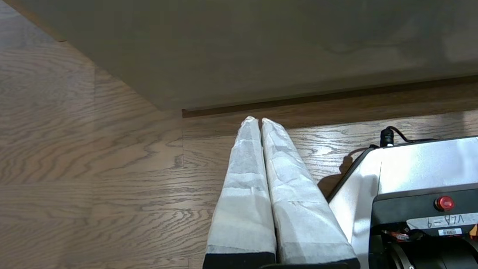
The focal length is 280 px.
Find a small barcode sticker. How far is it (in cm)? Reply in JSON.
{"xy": [445, 231], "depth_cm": 55.2}
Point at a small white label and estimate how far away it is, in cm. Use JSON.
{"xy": [461, 219], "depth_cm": 55.1}
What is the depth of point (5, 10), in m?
1.093
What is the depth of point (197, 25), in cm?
44.3
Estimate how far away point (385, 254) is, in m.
0.563
